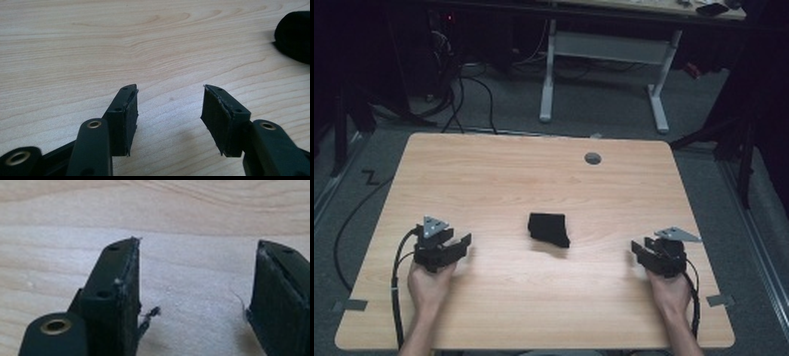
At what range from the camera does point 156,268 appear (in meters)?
0.127

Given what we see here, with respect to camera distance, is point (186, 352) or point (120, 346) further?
point (186, 352)

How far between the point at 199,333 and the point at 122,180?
0.240ft

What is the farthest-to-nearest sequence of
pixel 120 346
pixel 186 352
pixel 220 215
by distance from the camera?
1. pixel 220 215
2. pixel 186 352
3. pixel 120 346

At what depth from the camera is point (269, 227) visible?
131 mm

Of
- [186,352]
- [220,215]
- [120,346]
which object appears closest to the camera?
[120,346]

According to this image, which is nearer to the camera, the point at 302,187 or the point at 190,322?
the point at 190,322

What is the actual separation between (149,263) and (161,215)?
0.022 meters

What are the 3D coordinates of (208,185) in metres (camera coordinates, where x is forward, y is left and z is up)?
(0.143, -0.022, 0.033)

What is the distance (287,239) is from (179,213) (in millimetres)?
41

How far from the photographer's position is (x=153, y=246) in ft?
0.431

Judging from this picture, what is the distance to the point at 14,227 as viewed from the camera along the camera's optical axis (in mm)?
143

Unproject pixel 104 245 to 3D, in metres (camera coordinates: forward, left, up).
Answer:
(0.134, 0.019, 0.009)

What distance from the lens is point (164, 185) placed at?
146 millimetres

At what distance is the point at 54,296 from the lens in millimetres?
125

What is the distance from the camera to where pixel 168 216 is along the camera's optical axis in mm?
137

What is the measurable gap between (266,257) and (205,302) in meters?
0.036

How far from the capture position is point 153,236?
0.134 metres

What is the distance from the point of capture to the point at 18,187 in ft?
0.503

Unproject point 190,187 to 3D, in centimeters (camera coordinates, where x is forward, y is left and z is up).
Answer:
(14.4, -1.5, 3.3)

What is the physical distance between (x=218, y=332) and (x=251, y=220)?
0.046 m

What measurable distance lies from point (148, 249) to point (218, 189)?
4.0cm
